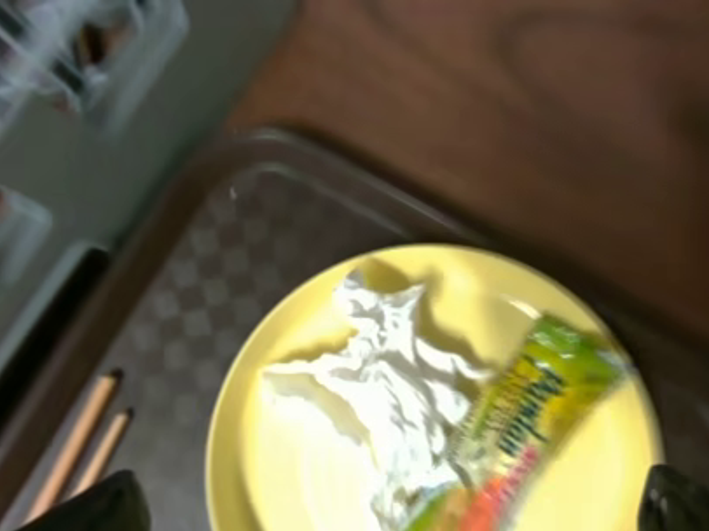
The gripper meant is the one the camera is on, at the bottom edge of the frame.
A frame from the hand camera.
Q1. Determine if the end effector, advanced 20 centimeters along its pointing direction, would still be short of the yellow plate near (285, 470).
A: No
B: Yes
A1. A

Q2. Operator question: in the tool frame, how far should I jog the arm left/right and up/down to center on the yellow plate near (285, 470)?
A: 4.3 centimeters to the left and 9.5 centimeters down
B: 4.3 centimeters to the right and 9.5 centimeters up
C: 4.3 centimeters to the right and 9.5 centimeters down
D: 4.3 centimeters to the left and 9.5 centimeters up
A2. A

